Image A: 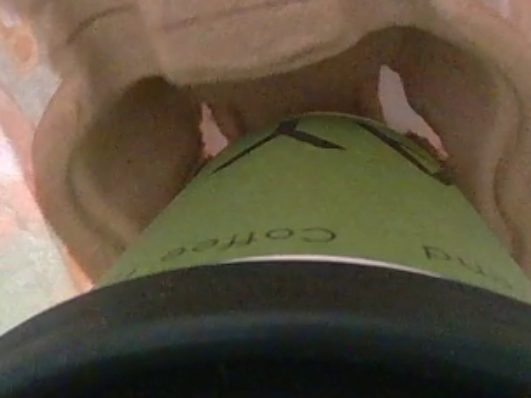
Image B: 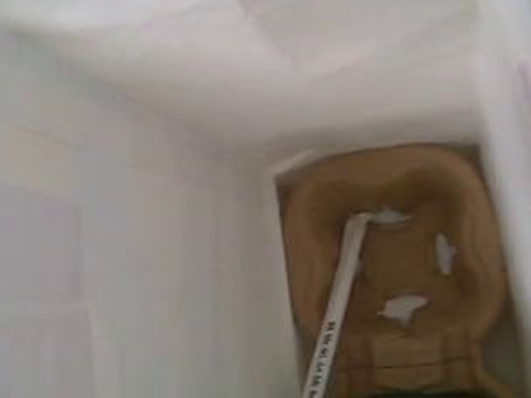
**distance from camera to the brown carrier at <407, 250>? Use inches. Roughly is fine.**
15 in

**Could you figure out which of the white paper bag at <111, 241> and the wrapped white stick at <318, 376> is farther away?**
the wrapped white stick

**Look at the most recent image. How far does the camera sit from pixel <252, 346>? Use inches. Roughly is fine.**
12 in

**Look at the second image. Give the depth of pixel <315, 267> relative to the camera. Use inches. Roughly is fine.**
14 in

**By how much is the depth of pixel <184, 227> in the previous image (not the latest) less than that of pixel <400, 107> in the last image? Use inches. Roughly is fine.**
7 in

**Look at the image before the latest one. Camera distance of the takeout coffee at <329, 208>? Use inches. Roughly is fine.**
3 in

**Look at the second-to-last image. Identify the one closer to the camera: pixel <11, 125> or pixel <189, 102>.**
pixel <189, 102>

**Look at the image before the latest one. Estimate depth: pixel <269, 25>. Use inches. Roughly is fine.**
4 in

